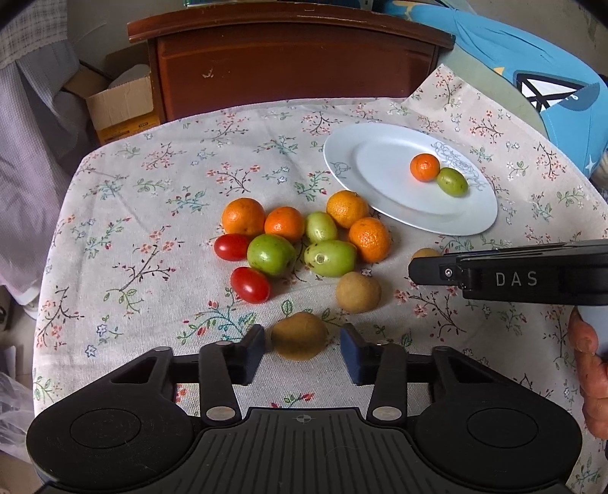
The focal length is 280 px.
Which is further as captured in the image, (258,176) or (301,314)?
(258,176)

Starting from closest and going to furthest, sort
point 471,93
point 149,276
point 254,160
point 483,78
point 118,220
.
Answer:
point 149,276, point 118,220, point 254,160, point 483,78, point 471,93

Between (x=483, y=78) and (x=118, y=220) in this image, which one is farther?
(x=483, y=78)

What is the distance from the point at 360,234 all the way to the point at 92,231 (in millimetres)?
240

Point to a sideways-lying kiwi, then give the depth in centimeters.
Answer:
(299, 340), 14.2 centimeters

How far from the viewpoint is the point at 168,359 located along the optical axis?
86 millimetres

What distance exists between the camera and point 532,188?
29.2cm

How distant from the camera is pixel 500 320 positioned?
18.3cm

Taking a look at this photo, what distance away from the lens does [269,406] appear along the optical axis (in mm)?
142

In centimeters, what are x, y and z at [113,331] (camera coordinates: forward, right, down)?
(15.7, -13.1, 4.7)

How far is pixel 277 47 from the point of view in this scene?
0.29 metres

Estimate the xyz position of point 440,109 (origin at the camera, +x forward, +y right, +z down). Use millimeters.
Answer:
(399, 234, -265)

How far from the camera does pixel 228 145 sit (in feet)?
0.99

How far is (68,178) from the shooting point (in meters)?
0.36

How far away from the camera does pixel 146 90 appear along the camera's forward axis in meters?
0.36

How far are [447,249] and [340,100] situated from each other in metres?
0.30

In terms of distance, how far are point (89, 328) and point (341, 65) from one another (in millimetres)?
440

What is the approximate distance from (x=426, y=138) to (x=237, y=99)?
0.27 metres
